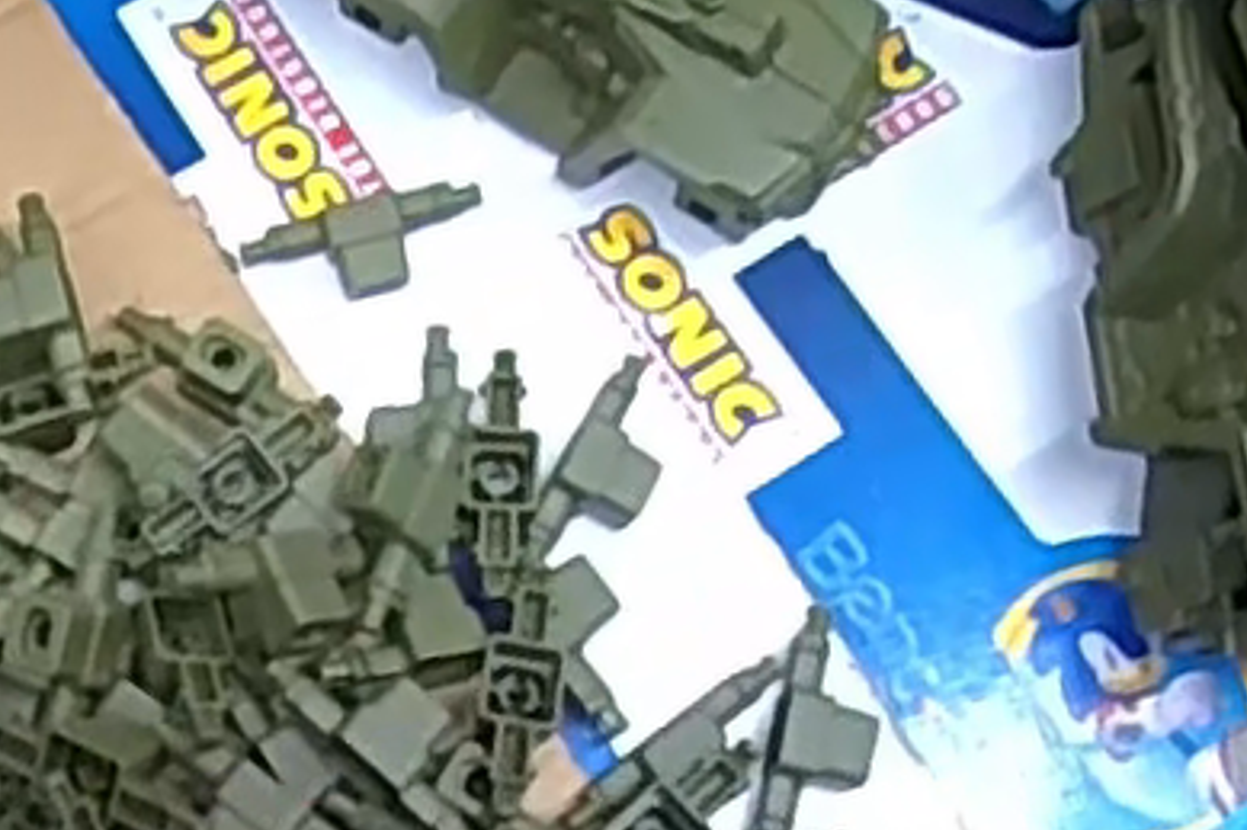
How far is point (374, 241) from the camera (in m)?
0.562
